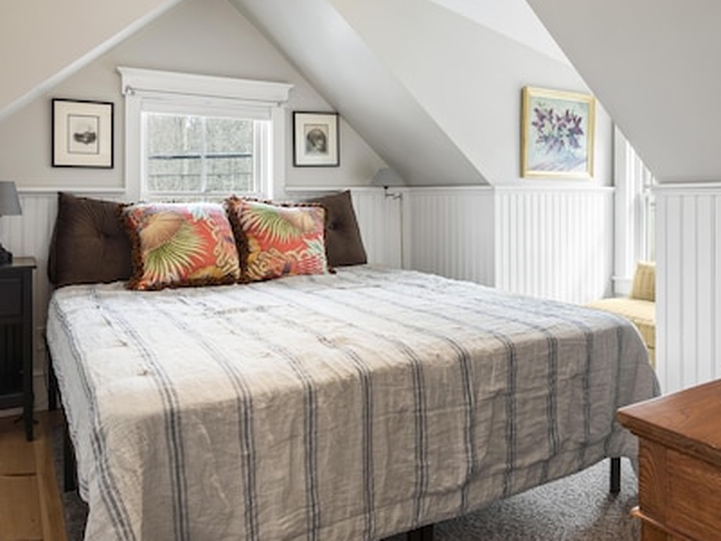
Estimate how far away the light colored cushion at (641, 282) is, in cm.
370.5
